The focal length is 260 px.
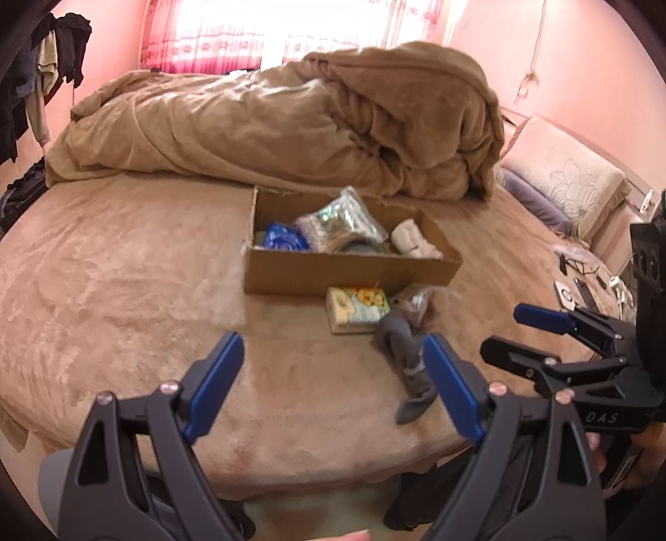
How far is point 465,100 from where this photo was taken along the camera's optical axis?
1.113 ft

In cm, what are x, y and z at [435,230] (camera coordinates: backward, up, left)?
(-34.8, 5.6, -15.2)

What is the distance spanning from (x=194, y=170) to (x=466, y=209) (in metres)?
0.687

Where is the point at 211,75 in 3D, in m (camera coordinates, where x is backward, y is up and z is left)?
(-0.577, 0.621, 0.384)

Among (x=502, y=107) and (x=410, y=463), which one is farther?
(x=502, y=107)

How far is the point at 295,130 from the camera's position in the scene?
15.99 inches

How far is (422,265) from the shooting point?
0.274 m

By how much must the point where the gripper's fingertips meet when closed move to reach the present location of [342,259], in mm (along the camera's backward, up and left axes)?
(-114, 44, -11)

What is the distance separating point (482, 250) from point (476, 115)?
0.283 m

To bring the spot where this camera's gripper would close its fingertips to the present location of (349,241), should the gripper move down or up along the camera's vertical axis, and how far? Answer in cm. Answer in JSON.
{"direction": "up", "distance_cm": 6.8}

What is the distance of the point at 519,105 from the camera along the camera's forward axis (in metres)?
1.215

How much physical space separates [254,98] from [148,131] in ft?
0.780

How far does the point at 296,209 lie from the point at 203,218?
150 mm

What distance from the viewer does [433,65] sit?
302 mm

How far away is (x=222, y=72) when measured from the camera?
182.9 centimetres

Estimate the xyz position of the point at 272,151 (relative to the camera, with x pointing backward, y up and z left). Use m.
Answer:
(-0.422, 0.214, 0.107)

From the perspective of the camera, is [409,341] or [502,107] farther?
[502,107]

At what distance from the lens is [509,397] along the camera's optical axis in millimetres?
64

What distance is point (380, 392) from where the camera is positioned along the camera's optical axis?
22.5 centimetres

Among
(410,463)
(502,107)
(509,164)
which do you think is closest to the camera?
(410,463)

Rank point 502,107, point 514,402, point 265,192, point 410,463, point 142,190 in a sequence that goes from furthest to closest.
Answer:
point 502,107 > point 142,190 > point 265,192 > point 410,463 > point 514,402

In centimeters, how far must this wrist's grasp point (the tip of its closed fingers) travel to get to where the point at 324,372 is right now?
11.6

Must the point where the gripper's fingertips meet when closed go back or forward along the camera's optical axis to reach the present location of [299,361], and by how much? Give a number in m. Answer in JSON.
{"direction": "forward", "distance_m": 0.098}

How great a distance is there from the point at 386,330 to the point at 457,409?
165mm

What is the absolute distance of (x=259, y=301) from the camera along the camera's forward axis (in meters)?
0.260

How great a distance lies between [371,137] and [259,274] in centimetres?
42.0

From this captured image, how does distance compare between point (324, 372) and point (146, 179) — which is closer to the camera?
point (324, 372)
